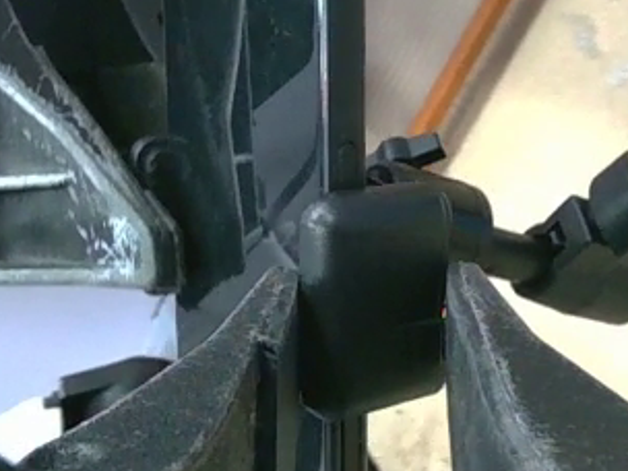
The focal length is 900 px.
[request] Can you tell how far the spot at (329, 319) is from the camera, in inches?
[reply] 5.3 in
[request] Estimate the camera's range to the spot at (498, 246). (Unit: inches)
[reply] 7.8 in
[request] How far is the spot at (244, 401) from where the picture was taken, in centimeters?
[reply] 9.3 cm
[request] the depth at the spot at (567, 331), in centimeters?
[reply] 41.1 cm
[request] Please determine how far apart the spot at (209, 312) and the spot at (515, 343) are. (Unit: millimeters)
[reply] 93 mm
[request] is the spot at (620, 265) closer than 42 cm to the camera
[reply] Yep
